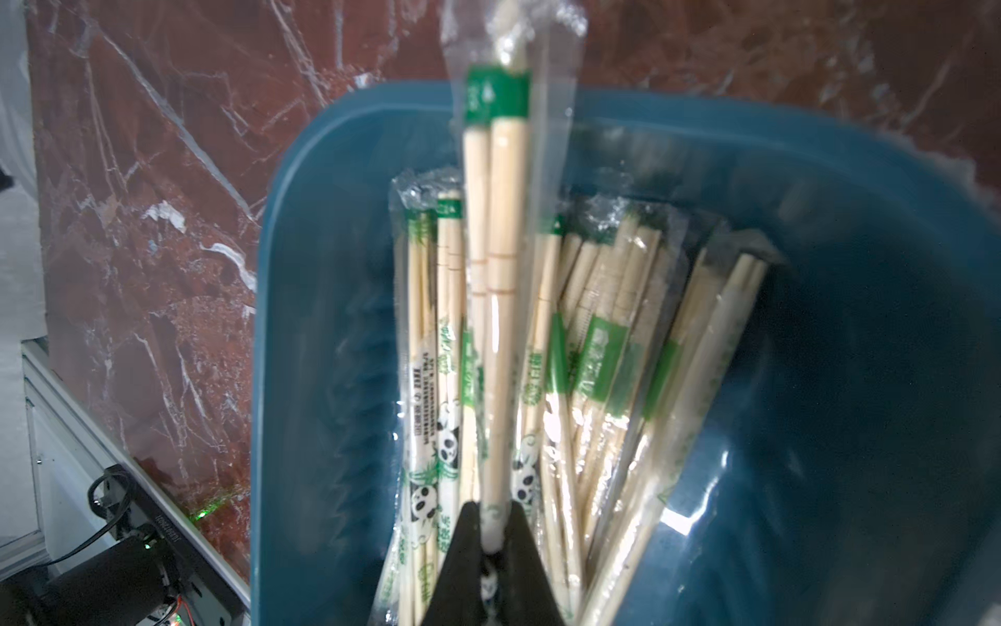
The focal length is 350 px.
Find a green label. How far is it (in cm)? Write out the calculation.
Position in the image: (606, 335)
Edge pixels: (587, 396), (610, 322)
Span in pixels = sqrt((610 - 587)^2 + (396 - 322)^2) = 77 px
True span: about 2.6 cm
Depth = focal length * true span / span in pixels = 350 * 2.6 / 77 = 11.8 cm
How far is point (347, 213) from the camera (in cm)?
11.3
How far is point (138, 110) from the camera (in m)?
0.238
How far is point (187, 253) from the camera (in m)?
0.238
